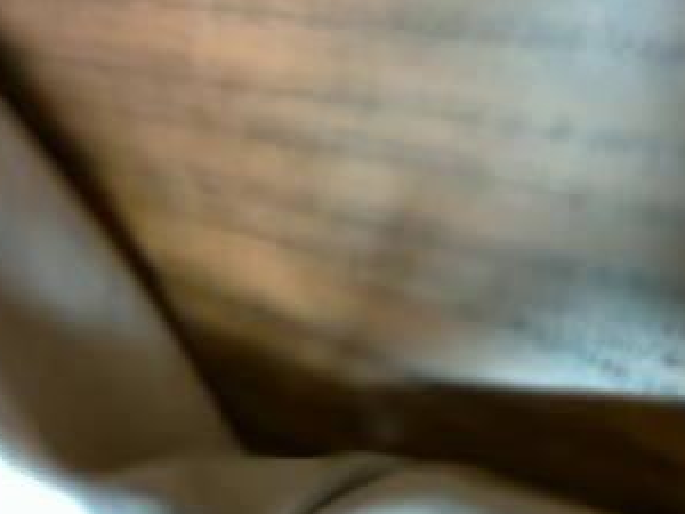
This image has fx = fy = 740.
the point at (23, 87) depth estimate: 0.121 m.
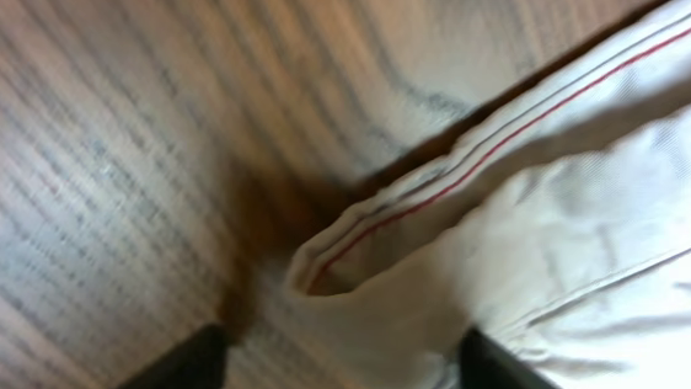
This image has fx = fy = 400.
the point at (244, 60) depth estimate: 0.079 m.
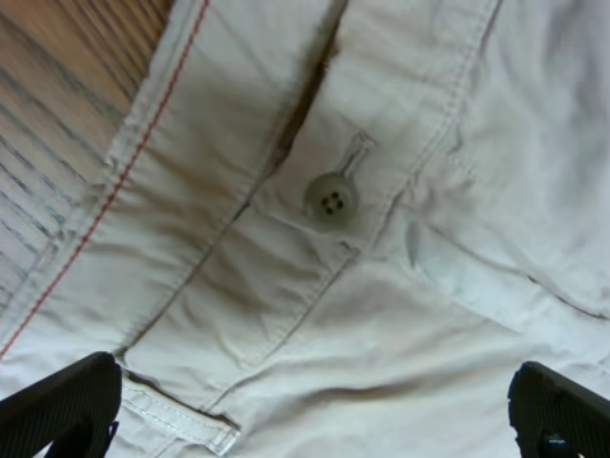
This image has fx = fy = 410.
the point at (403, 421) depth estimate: 0.192 m.
